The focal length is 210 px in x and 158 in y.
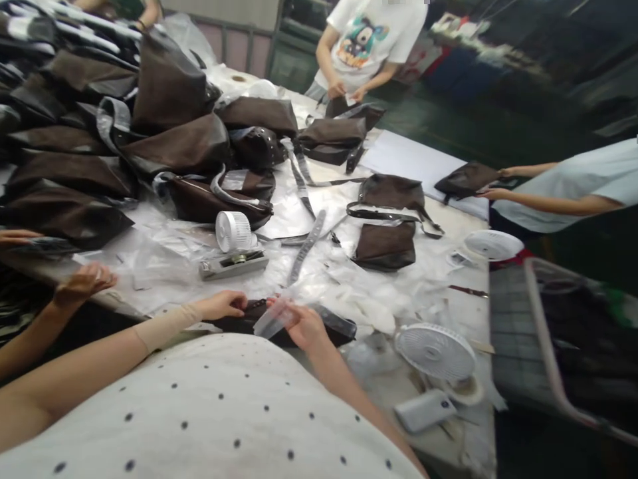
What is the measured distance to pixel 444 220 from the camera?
1216 mm

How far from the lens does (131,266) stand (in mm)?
527

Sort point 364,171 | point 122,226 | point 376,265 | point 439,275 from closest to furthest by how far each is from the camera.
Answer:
point 122,226, point 376,265, point 439,275, point 364,171

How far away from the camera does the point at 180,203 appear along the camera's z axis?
2.082ft

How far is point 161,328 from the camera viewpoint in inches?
11.18

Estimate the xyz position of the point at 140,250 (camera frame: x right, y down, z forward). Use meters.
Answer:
(-0.512, 0.044, 0.526)

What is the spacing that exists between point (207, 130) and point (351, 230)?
0.71 m

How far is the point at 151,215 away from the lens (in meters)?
0.66

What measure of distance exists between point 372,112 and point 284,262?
4.308 feet

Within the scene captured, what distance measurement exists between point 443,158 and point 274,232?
134.5 cm

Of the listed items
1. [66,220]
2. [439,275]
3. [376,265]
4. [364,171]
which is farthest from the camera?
[364,171]

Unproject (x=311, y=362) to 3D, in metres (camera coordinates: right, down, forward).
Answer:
(-0.015, 0.284, 0.373)

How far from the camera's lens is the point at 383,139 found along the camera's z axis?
1.51 metres

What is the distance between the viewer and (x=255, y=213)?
650mm

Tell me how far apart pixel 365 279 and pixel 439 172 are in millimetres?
1097

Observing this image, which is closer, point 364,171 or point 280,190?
point 280,190

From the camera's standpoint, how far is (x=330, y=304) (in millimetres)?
692

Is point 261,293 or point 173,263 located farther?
point 261,293

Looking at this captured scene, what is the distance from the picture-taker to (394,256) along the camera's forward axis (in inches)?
32.14

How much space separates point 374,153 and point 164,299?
4.688ft

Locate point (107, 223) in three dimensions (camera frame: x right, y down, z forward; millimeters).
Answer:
(-585, -59, 486)

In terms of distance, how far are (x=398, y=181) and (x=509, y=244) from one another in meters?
0.54
